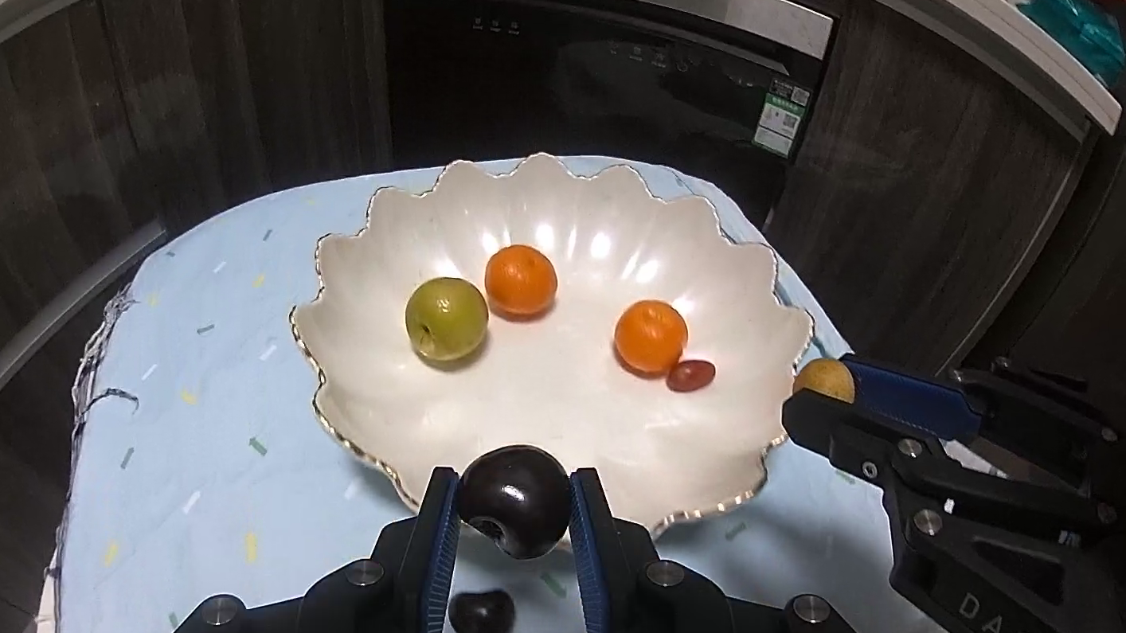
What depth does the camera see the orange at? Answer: Approximately 29.6 centimeters.
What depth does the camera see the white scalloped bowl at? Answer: Approximately 20.7 centimeters.
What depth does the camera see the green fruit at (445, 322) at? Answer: Approximately 26.3 centimeters.
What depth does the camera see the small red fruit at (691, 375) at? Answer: Approximately 27.4 centimeters.
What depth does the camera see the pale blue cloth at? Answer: Approximately 26.9 centimeters.
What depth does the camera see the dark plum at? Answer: Approximately 10.6 centimeters.
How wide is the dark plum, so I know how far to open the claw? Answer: Approximately 2.8 centimeters.
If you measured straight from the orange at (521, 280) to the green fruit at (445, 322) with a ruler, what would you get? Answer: Approximately 6.0 centimeters.
